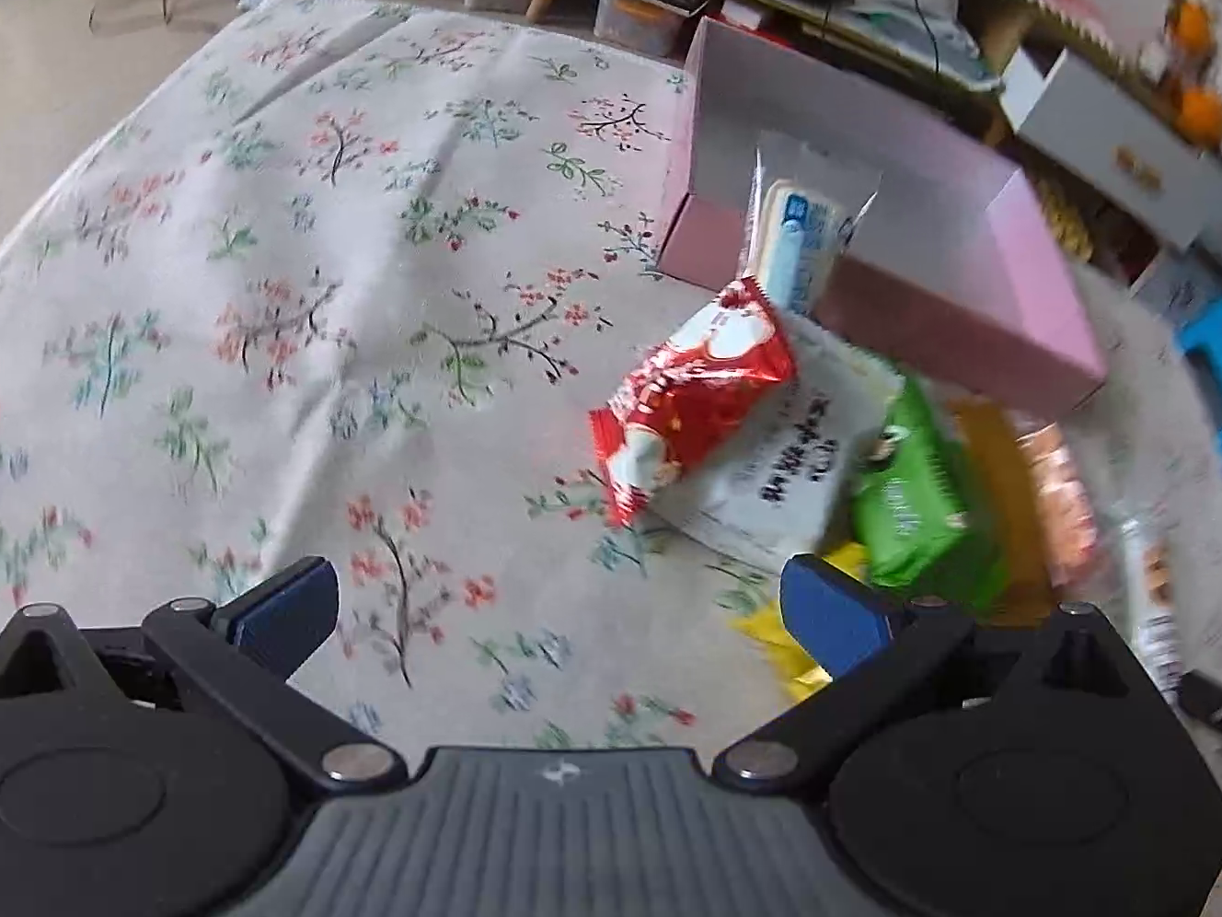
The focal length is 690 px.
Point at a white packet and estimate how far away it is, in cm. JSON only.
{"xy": [760, 501], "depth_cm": 20.7}
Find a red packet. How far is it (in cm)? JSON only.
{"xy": [694, 388], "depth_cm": 19.5}
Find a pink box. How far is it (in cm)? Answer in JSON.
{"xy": [909, 284], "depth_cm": 25.1}
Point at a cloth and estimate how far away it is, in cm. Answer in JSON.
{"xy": [331, 306], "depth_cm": 23.5}
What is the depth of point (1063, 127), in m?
0.74
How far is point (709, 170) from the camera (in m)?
0.32
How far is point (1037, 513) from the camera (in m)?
0.22
